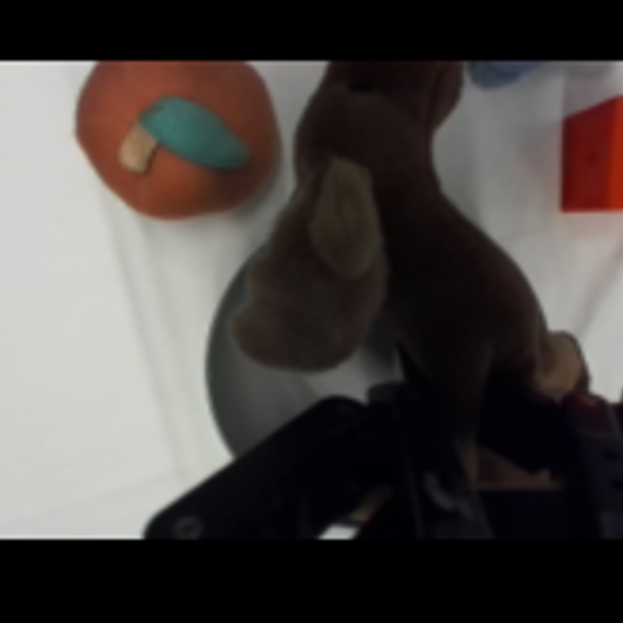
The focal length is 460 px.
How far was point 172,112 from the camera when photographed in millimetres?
208

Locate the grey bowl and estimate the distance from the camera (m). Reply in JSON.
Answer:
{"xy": [241, 389], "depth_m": 0.259}

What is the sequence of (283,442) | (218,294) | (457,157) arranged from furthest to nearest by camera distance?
1. (218,294)
2. (457,157)
3. (283,442)

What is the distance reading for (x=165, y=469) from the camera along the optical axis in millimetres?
317

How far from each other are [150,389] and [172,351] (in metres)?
0.03

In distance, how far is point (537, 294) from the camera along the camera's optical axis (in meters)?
0.28

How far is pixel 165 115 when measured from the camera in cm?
20.8

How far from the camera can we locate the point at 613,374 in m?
0.28

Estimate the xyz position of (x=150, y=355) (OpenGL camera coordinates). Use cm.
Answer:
(-10.1, -2.8, -30.2)

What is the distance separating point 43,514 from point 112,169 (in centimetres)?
24.5

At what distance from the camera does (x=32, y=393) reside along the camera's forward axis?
0.31 m

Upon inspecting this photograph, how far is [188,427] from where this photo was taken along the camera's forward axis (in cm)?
31.0

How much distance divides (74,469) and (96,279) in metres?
0.13

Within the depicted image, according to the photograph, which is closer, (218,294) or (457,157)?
(457,157)

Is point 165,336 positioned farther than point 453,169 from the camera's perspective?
Yes

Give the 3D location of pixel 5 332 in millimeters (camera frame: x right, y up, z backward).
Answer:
(-189, -13, -306)

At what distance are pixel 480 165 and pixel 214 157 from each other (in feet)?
0.50

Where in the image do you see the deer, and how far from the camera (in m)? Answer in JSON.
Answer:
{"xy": [404, 256], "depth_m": 0.121}

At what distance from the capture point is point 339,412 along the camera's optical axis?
0.11 meters
